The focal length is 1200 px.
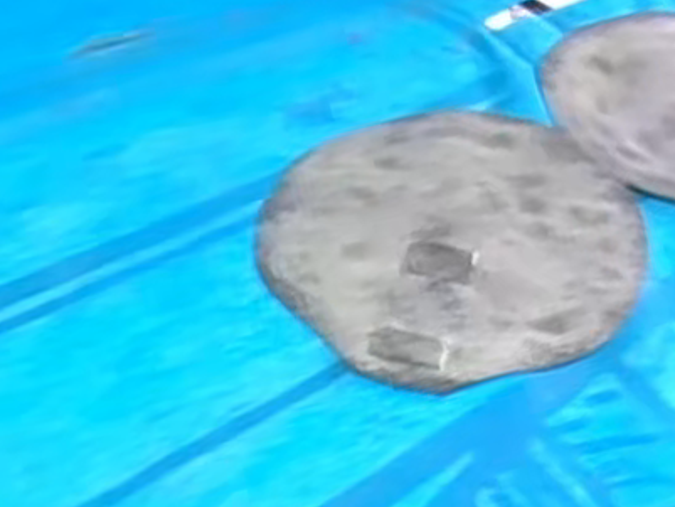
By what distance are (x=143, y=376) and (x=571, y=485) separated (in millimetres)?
152

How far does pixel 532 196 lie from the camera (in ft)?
1.653

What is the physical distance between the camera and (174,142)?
540mm

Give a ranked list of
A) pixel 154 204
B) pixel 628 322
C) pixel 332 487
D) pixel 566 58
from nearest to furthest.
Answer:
1. pixel 332 487
2. pixel 628 322
3. pixel 154 204
4. pixel 566 58

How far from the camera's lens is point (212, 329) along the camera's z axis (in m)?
0.454

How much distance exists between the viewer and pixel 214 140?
0.542 metres

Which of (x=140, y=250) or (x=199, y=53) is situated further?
(x=199, y=53)

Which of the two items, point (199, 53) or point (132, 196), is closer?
point (132, 196)

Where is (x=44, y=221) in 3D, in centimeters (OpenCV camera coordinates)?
(-11.5, -1.4, 49.9)

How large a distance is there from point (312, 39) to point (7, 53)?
0.143m

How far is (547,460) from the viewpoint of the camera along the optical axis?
41.0 centimetres

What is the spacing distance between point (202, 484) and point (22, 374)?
0.262 ft

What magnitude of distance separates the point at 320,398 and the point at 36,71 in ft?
0.800

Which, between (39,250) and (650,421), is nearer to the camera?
(650,421)

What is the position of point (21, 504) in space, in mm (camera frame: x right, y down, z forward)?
(-97, 77, 400)

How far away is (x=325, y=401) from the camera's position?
1.407ft

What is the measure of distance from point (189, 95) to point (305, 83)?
2.10 inches

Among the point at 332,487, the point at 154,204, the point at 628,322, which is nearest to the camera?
the point at 332,487

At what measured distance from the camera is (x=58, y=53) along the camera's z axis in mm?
591

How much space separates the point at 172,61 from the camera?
0.584 metres

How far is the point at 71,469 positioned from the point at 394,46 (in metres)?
0.274

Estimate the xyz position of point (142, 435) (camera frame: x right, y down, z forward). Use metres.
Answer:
(-0.063, 0.059, 0.418)

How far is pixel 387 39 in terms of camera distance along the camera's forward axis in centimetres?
59.5
